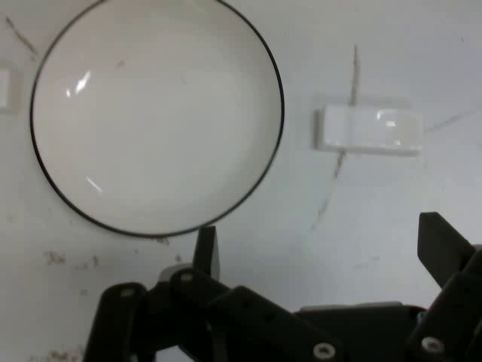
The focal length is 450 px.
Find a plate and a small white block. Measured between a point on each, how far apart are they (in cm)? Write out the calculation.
Plate: pixel (154, 113), depth ≈ 38.5 cm
Small white block: pixel (369, 130), depth ≈ 37.4 cm
Offset in the image plane ≈ 17.8 cm
Depth offset = 38.5 - 37.4 = 1.1 cm
Total distance = √(offset in the image plane² + depth offset²) = √(17.8² + 1.1²) = 17.8 cm
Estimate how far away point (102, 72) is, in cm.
38.6
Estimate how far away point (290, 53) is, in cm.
39.9
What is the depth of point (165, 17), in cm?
38.3
